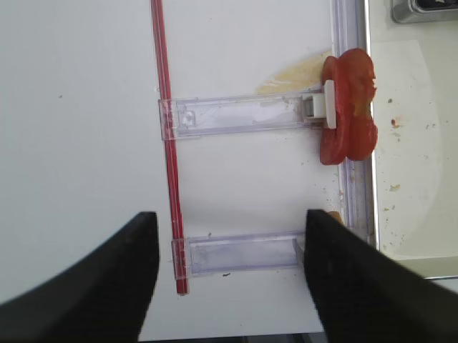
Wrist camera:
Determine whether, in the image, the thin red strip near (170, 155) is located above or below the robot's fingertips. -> In the image, the thin red strip near (170, 155) is above the robot's fingertips.
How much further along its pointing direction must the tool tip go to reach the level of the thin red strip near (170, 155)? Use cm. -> That'd be 21.3 cm.
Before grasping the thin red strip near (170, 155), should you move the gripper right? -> no
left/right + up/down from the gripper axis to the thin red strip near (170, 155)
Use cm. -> Move the gripper 5.6 cm left and 5.4 cm down.
